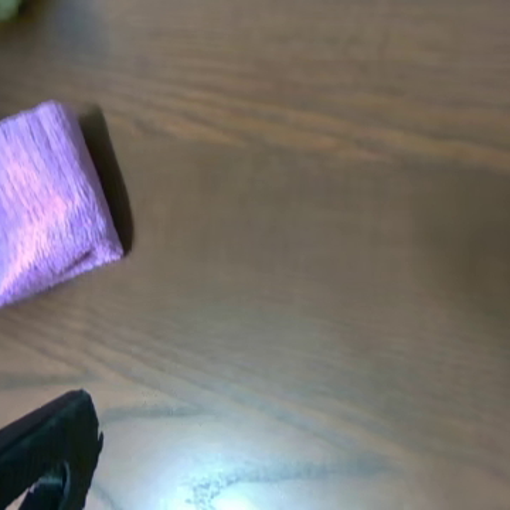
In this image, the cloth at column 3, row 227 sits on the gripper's left.
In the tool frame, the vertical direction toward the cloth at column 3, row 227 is down.
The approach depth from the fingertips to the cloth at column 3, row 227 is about 0.23 meters.
